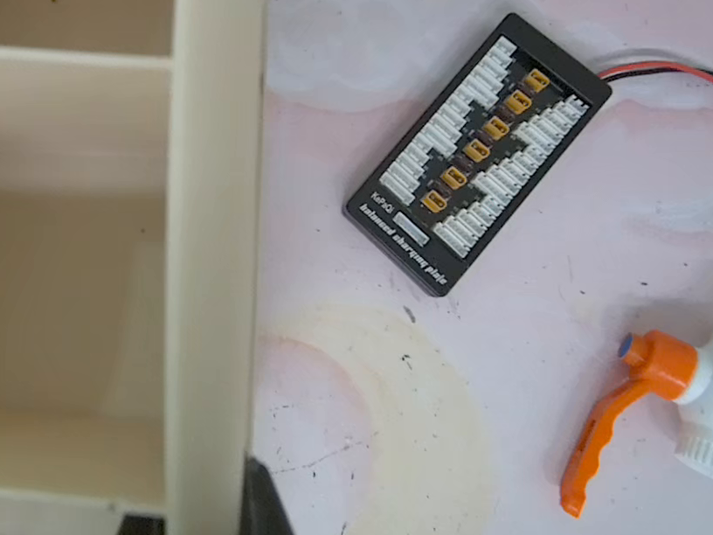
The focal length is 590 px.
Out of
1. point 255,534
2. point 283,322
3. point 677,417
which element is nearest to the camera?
point 255,534

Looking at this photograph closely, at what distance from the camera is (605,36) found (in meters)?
0.38

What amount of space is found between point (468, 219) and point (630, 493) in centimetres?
14.9

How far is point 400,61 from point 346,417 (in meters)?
0.19

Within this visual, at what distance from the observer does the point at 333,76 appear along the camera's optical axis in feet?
1.16

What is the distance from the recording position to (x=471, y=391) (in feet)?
1.17

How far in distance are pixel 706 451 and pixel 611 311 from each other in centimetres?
6.8

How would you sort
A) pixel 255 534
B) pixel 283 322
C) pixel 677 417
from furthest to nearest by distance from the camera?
pixel 677 417
pixel 283 322
pixel 255 534

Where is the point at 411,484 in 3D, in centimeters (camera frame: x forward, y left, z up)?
(35.0, -2.3, -10.4)

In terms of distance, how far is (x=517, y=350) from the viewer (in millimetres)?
362

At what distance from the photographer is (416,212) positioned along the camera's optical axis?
0.34 metres

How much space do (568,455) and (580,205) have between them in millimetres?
123

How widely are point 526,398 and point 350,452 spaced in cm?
9.6

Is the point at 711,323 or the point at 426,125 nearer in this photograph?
the point at 426,125

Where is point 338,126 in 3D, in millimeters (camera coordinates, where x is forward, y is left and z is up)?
(352, 12, 78)

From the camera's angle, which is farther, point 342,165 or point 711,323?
point 711,323

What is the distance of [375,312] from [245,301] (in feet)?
0.93

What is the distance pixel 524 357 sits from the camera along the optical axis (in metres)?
0.36

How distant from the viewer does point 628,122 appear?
1.242 feet

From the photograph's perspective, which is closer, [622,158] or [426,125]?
[426,125]

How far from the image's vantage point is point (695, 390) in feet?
1.13

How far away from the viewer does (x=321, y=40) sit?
353mm

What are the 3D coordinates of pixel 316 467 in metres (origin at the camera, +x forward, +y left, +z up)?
(0.342, 0.026, -0.098)
